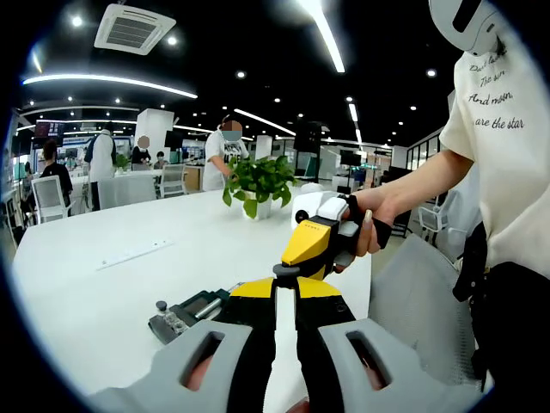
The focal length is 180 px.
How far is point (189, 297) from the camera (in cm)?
29.7
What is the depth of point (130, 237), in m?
0.460
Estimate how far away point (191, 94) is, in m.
3.081
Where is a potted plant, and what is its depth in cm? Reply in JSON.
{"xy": [256, 182], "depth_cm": 74.6}
